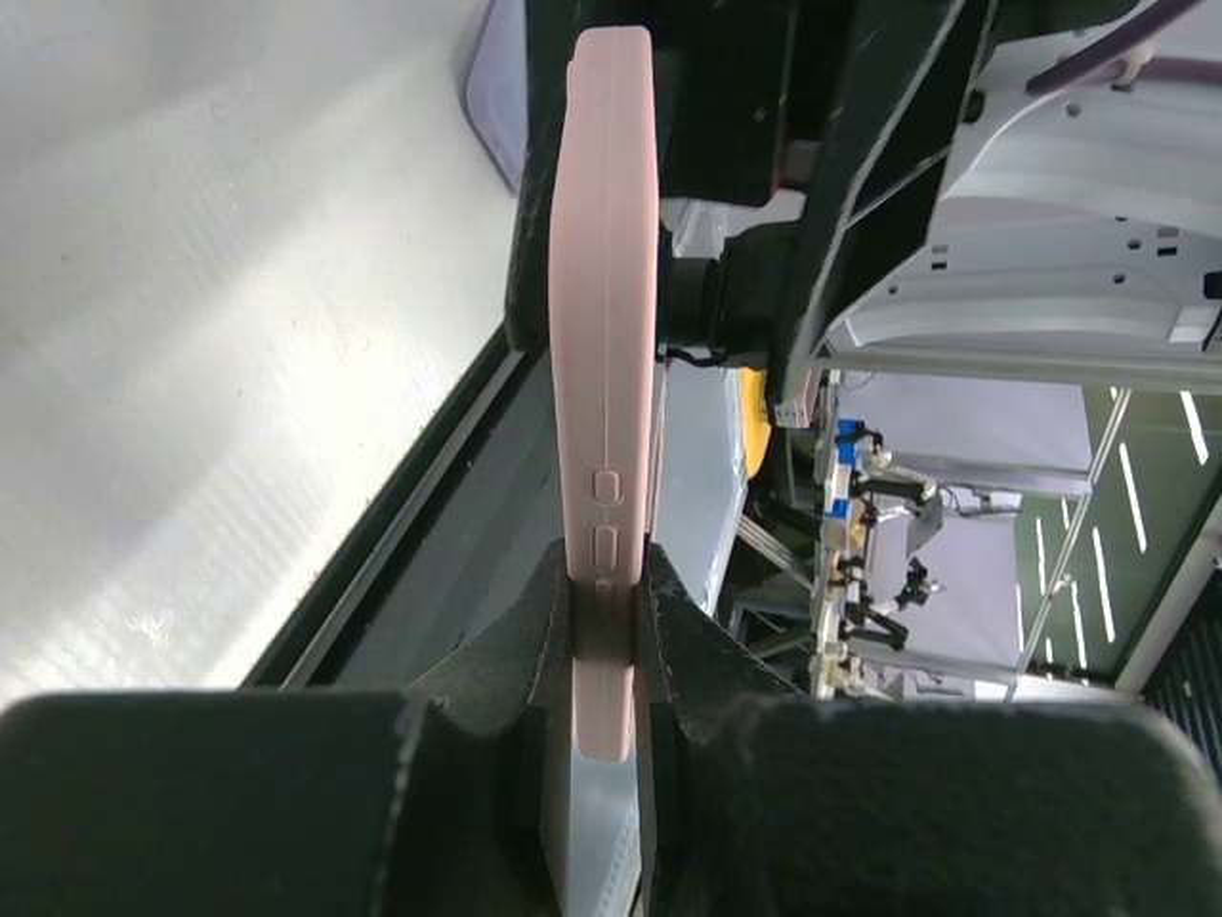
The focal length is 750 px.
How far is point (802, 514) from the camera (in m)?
2.552
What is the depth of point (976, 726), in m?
0.033
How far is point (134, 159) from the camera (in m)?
0.193
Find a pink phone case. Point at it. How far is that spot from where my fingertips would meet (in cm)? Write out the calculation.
Where the fingertips would meet: at (607, 557), depth ≈ 14.9 cm
Pink phone case: at (604, 209), depth ≈ 8.6 cm
Ahead = object depth - fingertip depth = 8.6 - 14.9 = -6.3 cm
Right of the fingertips ≈ 0.0 cm
Down from the fingertips ≈ -4.7 cm
Distance = √(ahead² + right² + down²) = √((-6.3)² + 0.0² + (-4.7)²) = 7.9 cm
